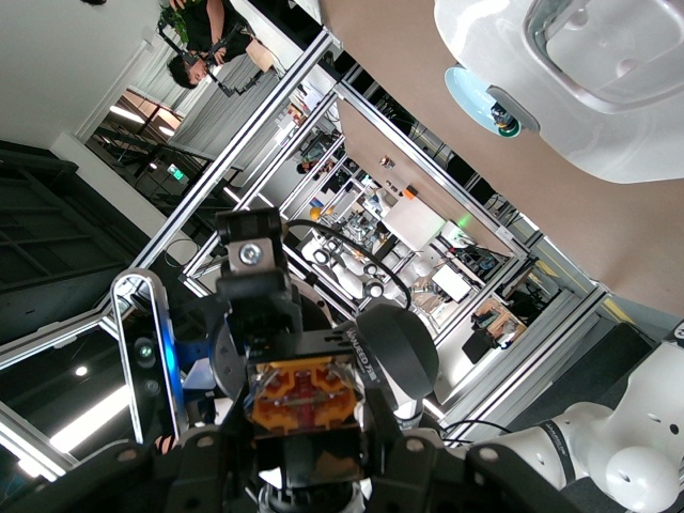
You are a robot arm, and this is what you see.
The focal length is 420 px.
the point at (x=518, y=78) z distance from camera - 34.6 centimeters
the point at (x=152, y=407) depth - 26.4 centimeters
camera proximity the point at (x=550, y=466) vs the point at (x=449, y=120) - The point at (x=550, y=466)
